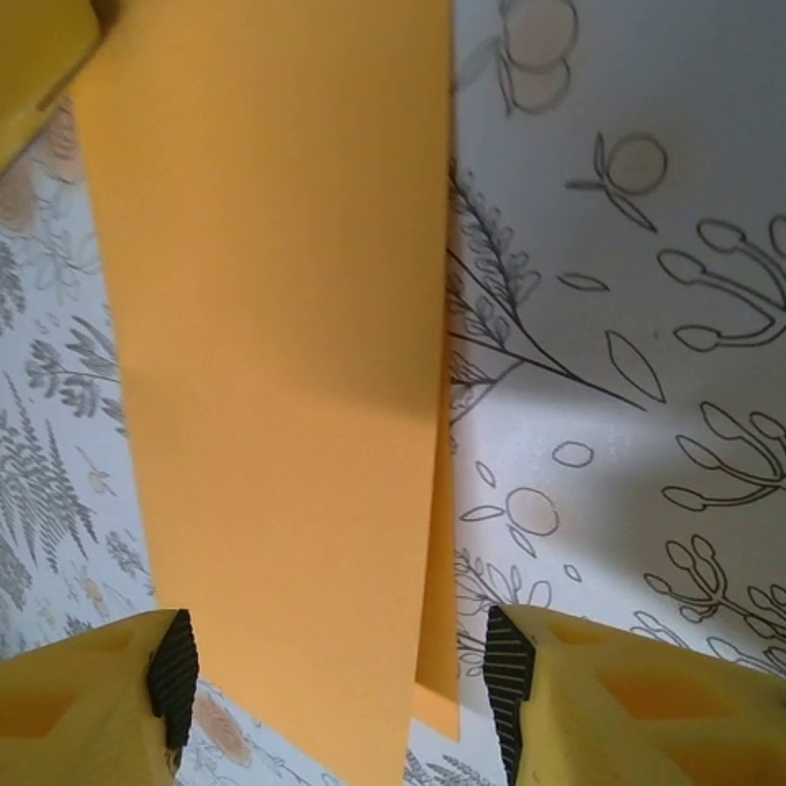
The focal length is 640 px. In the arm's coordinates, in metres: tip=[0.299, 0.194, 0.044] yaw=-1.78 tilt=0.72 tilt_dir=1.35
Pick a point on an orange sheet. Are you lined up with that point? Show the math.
Orange sheet: at (266, 138)
Spot straight below the gripper: (461, 528)
Offset right in the image ≈ -0.041 m
Offset up in the image ≈ 0.065 m
Image right, in the arm's axes = (cos(yaw), sin(yaw)) = (cos(-1.78), sin(-1.78)) = (-0.208, -0.978)
Image up, in the arm's axes = (-sin(yaw), cos(yaw)) = (0.978, -0.208)
Move = offset right × image right + offset up × image up = -0.041 × (-0.208, -0.978) + 0.065 × (0.978, -0.208) = (0.072, 0.027) m
Goal = tip + move = (0.299, 0.194) + (0.072, 0.027) = (0.371, 0.221) m
Distance to move = √(0.072² + 0.027²) = 0.077 m
Lined up (within 0.02 m)? 0.077 ≥ 0.02, so no
